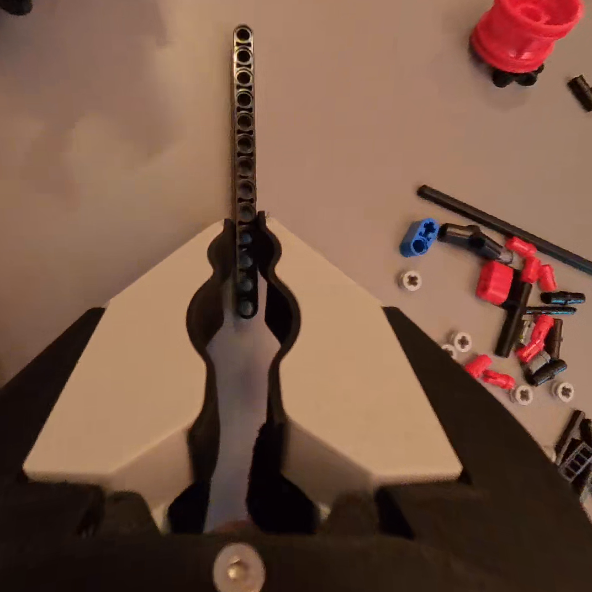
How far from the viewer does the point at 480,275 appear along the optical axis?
0.18 meters

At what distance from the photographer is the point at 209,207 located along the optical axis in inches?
6.01

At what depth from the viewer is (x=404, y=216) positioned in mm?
176

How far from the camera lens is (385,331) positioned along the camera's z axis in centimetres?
9.2

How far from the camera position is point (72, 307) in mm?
138

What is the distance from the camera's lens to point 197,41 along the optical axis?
0.498ft

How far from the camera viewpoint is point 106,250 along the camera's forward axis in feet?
0.46
